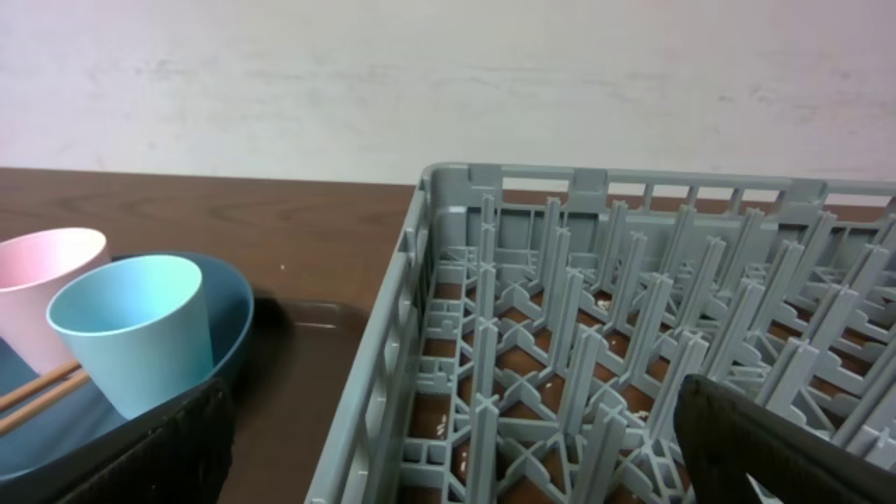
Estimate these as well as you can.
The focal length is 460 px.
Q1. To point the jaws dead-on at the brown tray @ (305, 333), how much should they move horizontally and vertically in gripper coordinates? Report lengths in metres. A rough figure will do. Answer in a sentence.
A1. Move the gripper 0.11 m left and 0.14 m down.

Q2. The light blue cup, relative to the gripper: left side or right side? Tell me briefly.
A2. Should be left.

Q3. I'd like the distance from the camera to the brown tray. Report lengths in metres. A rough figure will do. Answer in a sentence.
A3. It's 0.36 m away.

